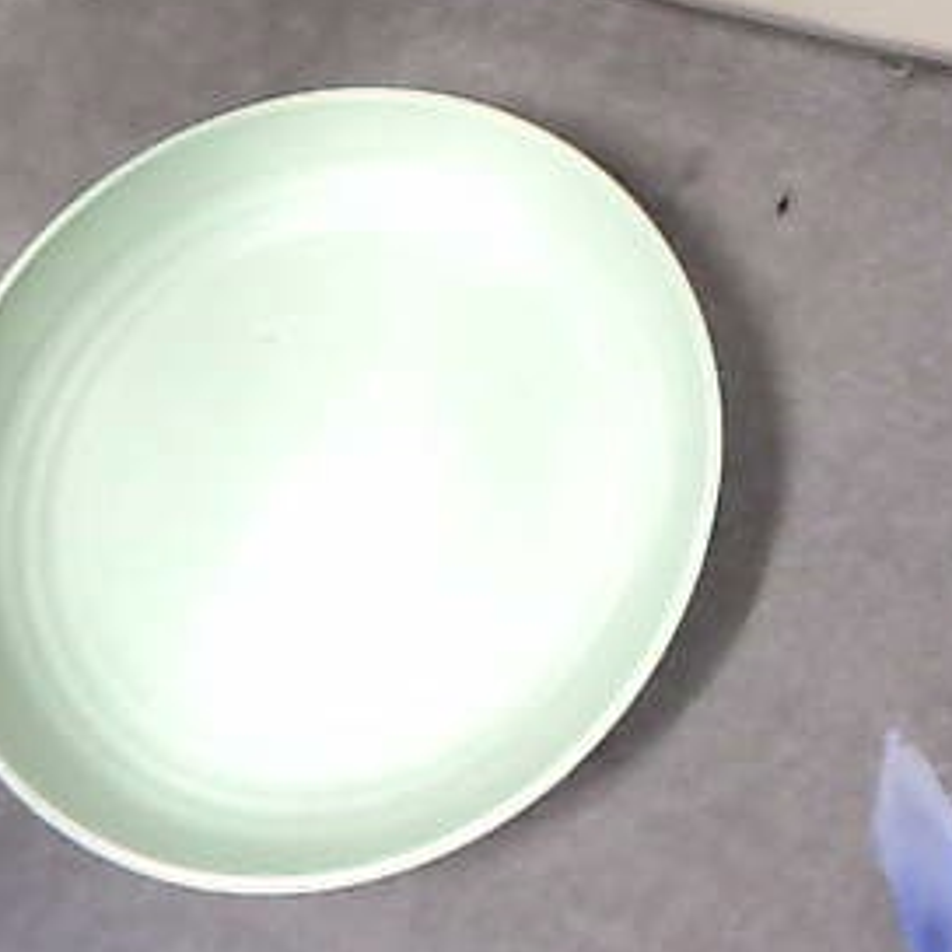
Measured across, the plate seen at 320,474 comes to 20 centimeters.
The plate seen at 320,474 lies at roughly 38 centimeters from the camera.
